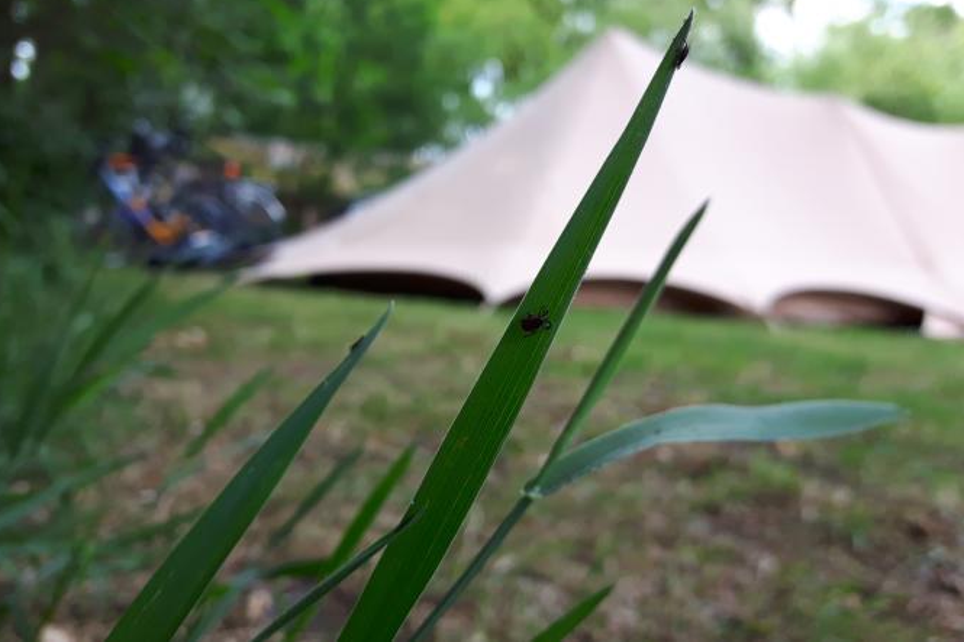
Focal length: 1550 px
**How far from the camera would you say the narrow green leaf seen at 716,432 is (millimetres)? Roughly is fine.**
294 mm

**How far from the camera would you say point 518,345 is (millimetres)? Roughly is fine.**
282 mm

**How far from the camera would you say point 482,444 is (millimetres)? Roughly is fine.**
282 mm

**How far from the camera would you say point 435,512 is (millimetres)? Roughly is fine.**
282 mm

**How far from the camera would you say point 516,368 is (millimetres)? Roughly is fine.**
282 mm

